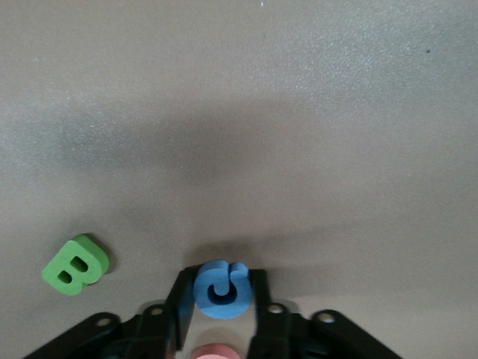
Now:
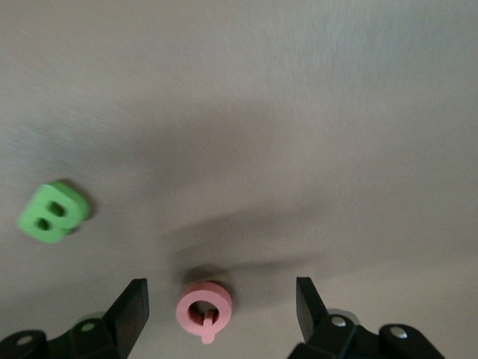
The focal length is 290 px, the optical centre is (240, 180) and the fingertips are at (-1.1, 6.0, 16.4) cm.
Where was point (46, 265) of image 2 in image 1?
[65, 312]
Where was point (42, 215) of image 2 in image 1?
[65, 269]
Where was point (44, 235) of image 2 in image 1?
[66, 288]
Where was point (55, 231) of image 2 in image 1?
[77, 284]
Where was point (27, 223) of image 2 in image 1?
[50, 275]
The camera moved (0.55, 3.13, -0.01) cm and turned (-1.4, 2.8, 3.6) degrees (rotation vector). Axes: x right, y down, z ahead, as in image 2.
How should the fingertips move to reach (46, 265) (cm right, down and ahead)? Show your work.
In image 1: (65, 312)
Lens distortion: small
Without the rotation = (65, 312) rotated by (1.4, -2.8, -3.6) degrees = (56, 319)
Disparity in y = 319 - 265 = 54 px
Pixels from centre = 319 - 180 = 139 px
Depth = (focal length * move down - pixels from centre * move ahead) / disparity = (290 * 3.13 - 139 * (-0.01)) / 54 = (907.7 - (-1.39)) / 54 = 909.09 / 54 = 16.8 cm
Right of the camera ~ -11.4 cm
Down from the camera ~ 5.0 cm
From the fingertips = (right, down, depth) - fingertips = (-11.4, 5.0, 16.8) - (-1.1, 6.0, 16.4) = (-10.3, -1.0, 0.4) cm
Between the fingers? no
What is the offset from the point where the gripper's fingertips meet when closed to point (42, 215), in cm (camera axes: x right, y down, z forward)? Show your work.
In image 1: (65, 269)
Lens distortion: small
Without the rotation = (65, 269) rotated by (1.4, -2.8, -3.6) degrees = (52, 275)
Disparity in y = 275 - 215 = 60 px
Pixels from centre = 275 - 180 = 95 px
Depth = (focal length * move down - pixels from centre * move ahead) / disparity = (290 * 3.13 - 95 * (-0.01)) / 60 = (907.7 - (-0.95)) / 60 = 908.65 / 60 = 15.1 cm
Right of the camera = (x - centre x) * depth / focal length = (42 - 240) * 15.1 / 290 = -10.3 cm
Down from the camera = (y - centre y) * depth / focal length = (215 - 180) * 15.1 / 290 = 1.8 cm
From the fingertips = (right, down, depth) - fingertips = (-10.3, 1.8, 15.1) - (-1.1, 6.0, 16.4) = (-9.2, -4.2, -1.3) cm
Between the fingers? no
